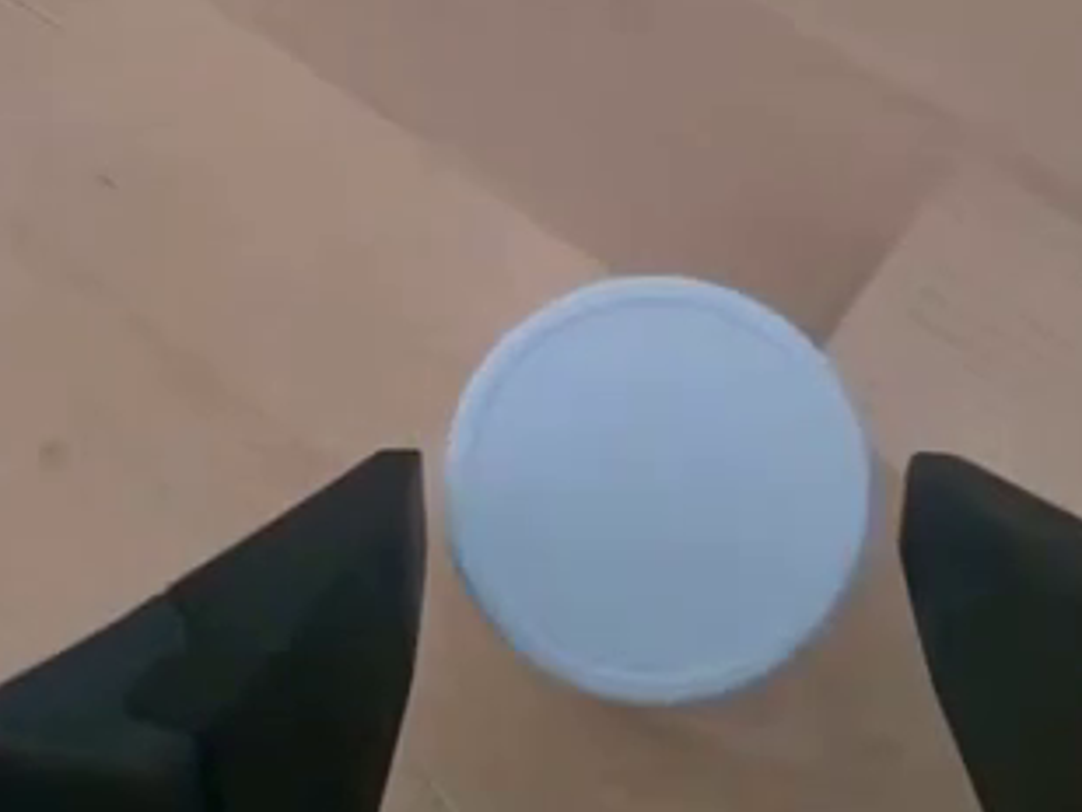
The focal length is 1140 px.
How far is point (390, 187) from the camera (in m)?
0.183
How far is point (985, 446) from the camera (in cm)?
16.2
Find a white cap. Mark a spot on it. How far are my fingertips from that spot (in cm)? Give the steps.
Where the fingertips would meet: at (676, 521), depth ≈ 10.9 cm
White cap: at (660, 470), depth ≈ 11.3 cm
Ahead = object depth − fingertip depth = 11.3 − 10.9 = 0.4 cm
Right of the fingertips ≈ -0.1 cm
Down from the fingertips ≈ -0.4 cm
Distance = √(ahead² + right² + down²) = √(0.4² + (-0.1)² + (-0.4)²) = 0.6 cm
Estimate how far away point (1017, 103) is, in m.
0.172
